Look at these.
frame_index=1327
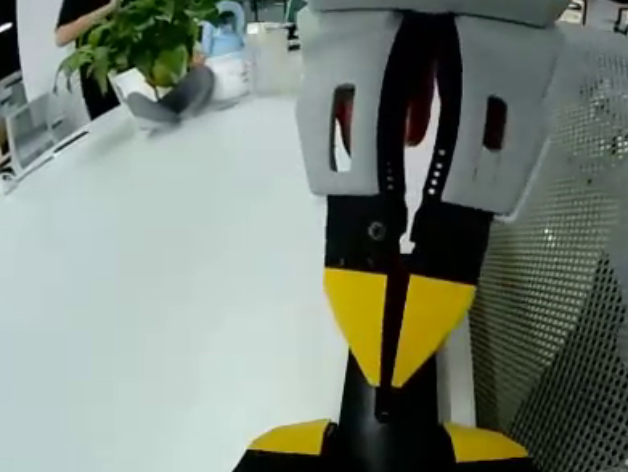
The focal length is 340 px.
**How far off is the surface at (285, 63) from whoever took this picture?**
About 57.4 cm.

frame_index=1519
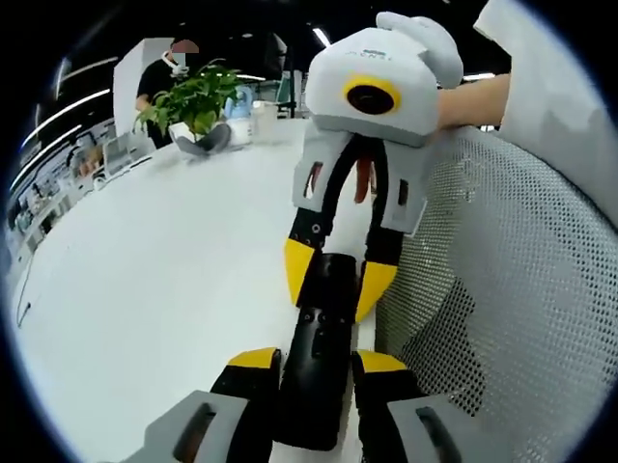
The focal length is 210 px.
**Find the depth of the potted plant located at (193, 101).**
About 38.6 cm.

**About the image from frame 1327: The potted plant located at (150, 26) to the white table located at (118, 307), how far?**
About 53.2 cm.

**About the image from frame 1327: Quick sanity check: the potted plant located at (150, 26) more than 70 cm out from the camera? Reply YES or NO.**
NO.

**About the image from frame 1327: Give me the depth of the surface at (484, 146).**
About 8.2 cm.

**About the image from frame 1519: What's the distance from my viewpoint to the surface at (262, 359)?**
About 8.7 cm.

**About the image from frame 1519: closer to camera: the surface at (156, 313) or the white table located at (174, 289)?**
The surface at (156, 313).

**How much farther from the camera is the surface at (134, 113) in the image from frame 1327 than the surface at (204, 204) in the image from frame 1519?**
23.7 cm.

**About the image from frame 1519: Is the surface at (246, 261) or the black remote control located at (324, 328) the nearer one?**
The black remote control located at (324, 328).

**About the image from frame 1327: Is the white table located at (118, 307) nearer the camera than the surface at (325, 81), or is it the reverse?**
The surface at (325, 81).

